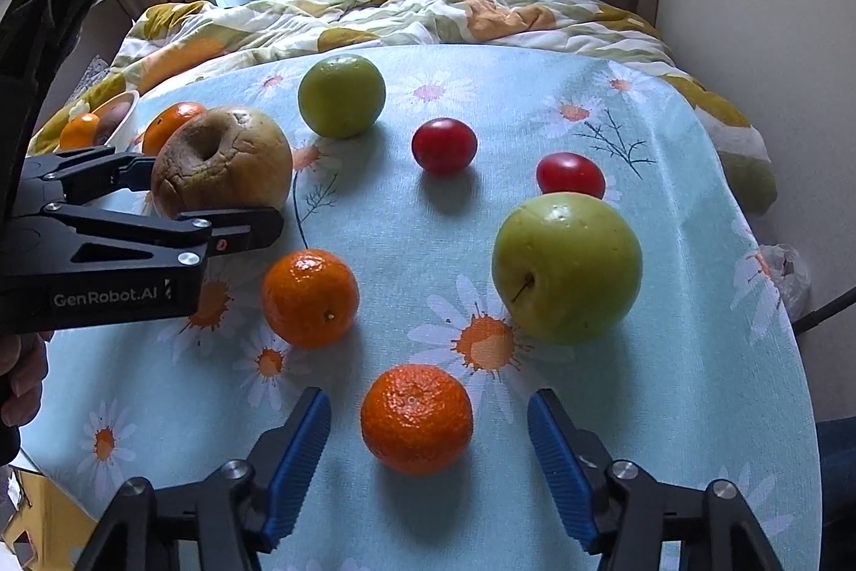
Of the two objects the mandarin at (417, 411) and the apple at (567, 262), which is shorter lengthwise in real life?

mandarin

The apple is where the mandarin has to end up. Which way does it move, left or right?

right

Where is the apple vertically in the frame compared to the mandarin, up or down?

up

